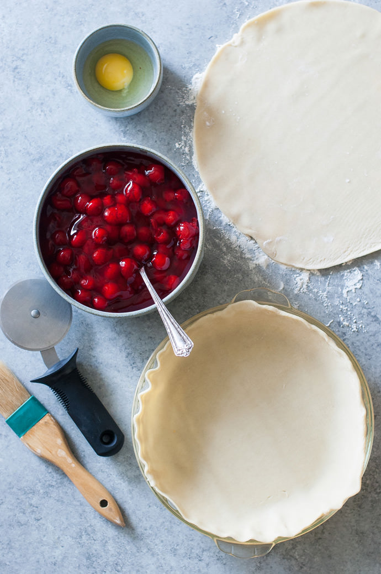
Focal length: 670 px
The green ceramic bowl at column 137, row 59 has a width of 3.7 inches.
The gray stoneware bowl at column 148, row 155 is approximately 6.7 inches in width.
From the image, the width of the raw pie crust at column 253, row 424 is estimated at 9.5 inches.
